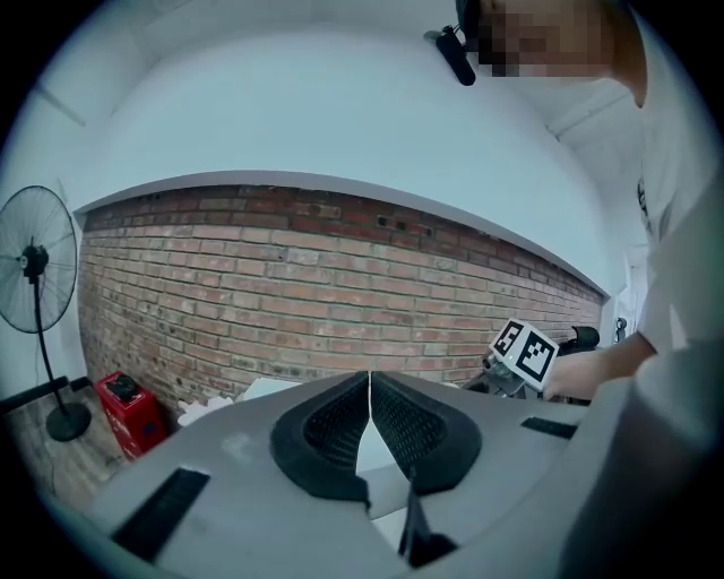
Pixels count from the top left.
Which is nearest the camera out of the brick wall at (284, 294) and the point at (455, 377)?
Of the brick wall at (284, 294) and the point at (455, 377), the shallower in depth is the brick wall at (284, 294).
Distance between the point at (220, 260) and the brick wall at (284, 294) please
A straight line from the point at (220, 260) to the brick wall at (284, 294) would be 273 millimetres long.
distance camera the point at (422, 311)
In camera coordinates, the point at (422, 311) has a depth of 611 millimetres.
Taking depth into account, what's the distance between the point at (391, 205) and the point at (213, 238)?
The 3D distance between the point at (391, 205) and the point at (213, 238) comes to 666 millimetres.
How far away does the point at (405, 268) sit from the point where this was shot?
The camera is separated from the point at (405, 268) by 600 millimetres.
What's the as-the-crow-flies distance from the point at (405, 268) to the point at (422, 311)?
The real-world distance between the point at (405, 268) and the point at (422, 311) is approximately 172 millimetres.
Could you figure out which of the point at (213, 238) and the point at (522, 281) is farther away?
Of the point at (213, 238) and the point at (522, 281), the one with the larger depth is the point at (522, 281).
